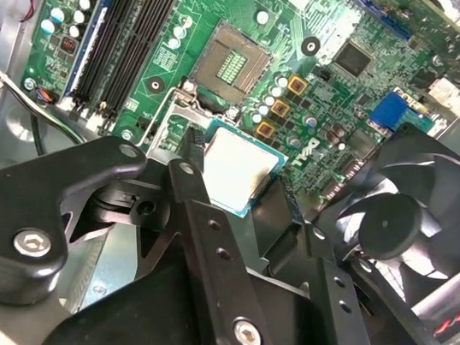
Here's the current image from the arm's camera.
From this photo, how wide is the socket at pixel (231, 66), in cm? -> 4.0
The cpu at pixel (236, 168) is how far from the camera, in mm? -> 152
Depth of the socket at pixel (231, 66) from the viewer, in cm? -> 22.4
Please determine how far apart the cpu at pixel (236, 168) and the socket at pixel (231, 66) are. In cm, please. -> 10.2
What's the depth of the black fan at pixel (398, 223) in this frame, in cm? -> 16.7
